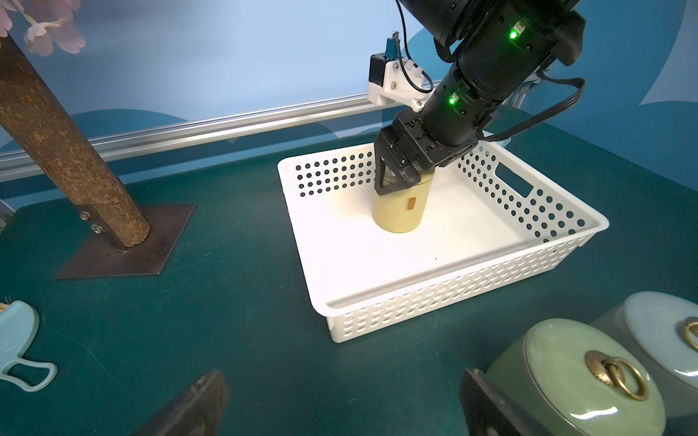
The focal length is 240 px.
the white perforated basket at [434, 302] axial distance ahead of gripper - 14.9 cm.
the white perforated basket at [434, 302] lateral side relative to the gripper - Right.
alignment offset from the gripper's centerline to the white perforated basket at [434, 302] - Right: 10.0 cm, then down: 9.6 cm.
